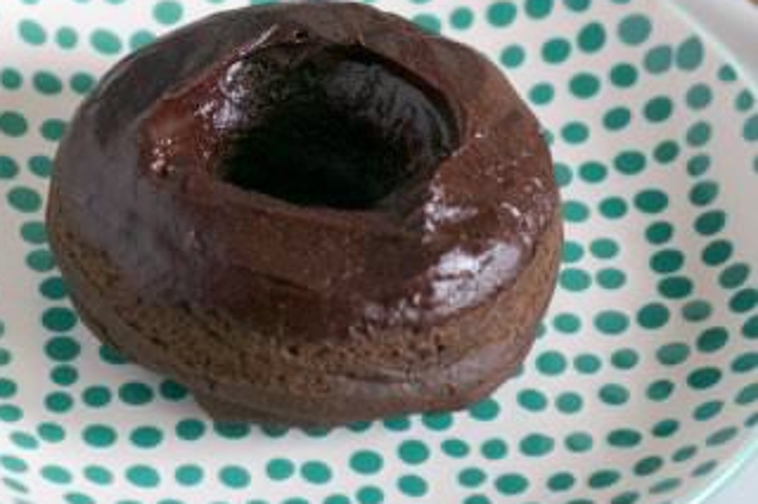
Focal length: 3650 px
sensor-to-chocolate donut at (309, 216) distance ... 50.7 cm
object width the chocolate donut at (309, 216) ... 7.2 cm
